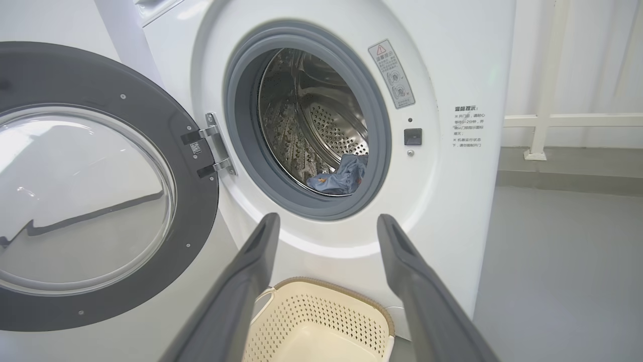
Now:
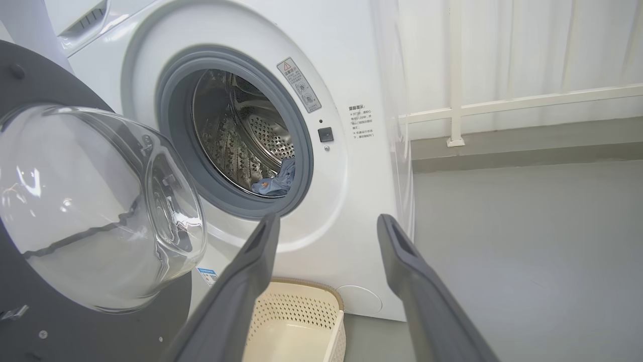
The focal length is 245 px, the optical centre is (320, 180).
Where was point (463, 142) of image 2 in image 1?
[545, 156]
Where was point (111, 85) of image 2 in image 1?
[182, 60]
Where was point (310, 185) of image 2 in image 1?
[380, 190]
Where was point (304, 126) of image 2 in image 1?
[387, 123]
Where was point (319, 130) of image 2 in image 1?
[406, 131]
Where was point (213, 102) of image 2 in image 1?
[278, 85]
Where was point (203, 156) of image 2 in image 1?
[262, 141]
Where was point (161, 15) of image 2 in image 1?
out of view
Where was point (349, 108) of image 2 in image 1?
[456, 109]
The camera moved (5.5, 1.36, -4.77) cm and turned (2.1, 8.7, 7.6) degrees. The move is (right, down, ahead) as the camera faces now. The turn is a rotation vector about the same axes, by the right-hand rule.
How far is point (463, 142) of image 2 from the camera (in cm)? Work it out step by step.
Same point in image 1: (545, 156)
Lens distortion: too large to triangulate
Estimated depth ≈ 103.4 cm
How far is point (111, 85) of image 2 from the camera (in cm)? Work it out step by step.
Same point in image 1: (182, 60)
Lens distortion: too large to triangulate
Estimated depth ≈ 44.2 cm
